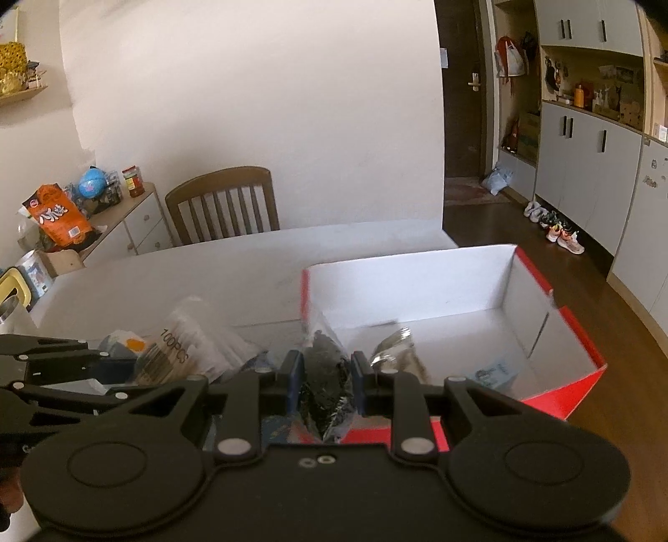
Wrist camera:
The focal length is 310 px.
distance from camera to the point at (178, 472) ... 0.047 metres
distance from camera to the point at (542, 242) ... 1.677 metres
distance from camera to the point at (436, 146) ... 1.089 metres
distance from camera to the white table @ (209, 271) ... 0.554 metres
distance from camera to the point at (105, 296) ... 0.534 metres
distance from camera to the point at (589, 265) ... 1.443 metres
